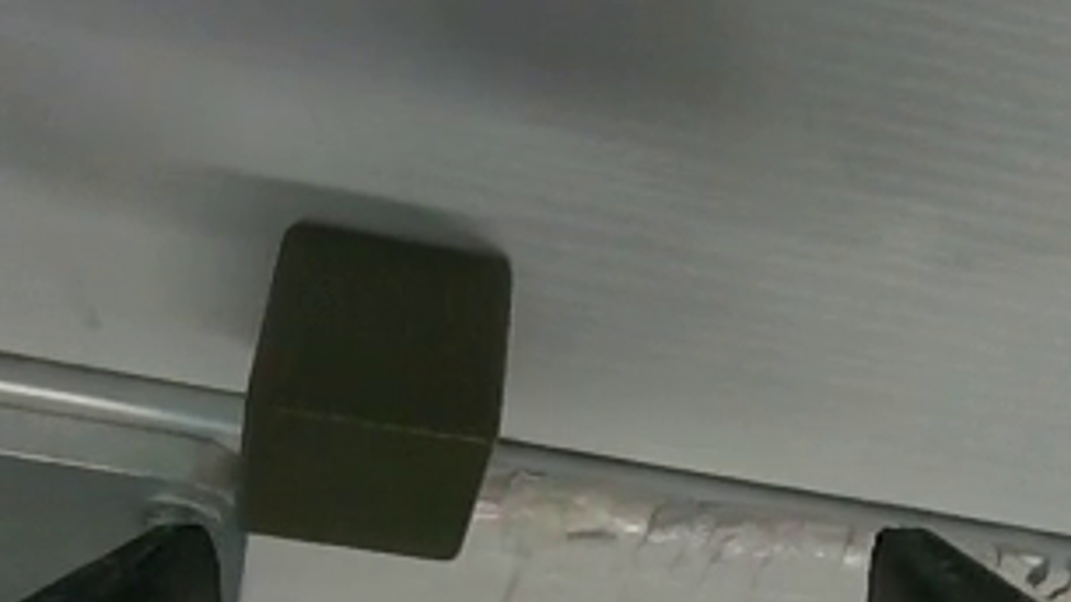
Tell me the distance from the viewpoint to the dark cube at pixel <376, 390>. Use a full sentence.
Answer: The distance between the lens and the dark cube at pixel <376, 390> is 15.8cm.
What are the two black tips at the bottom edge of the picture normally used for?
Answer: They look like gripper fingers, which are used for grasping and holding objects.
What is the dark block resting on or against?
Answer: a smooth grey surface
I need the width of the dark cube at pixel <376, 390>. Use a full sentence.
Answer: A grasp on the dark cube at pixel <376, 390> requires a jaw opening of about 2.9cm.
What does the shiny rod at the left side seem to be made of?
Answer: metal
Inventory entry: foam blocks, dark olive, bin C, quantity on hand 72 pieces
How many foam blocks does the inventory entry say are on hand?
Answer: The entry lists 72 pieces on hand.
